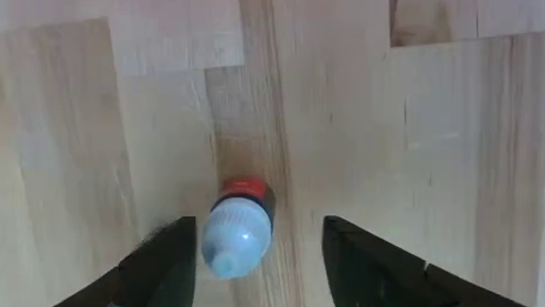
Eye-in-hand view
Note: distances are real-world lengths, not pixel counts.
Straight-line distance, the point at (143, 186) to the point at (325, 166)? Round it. 6 cm
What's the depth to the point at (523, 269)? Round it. 13 cm
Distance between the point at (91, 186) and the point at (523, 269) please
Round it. 15 cm
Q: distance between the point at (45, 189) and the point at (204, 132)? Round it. 7 cm
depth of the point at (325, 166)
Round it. 13 cm
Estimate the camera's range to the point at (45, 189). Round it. 13 cm
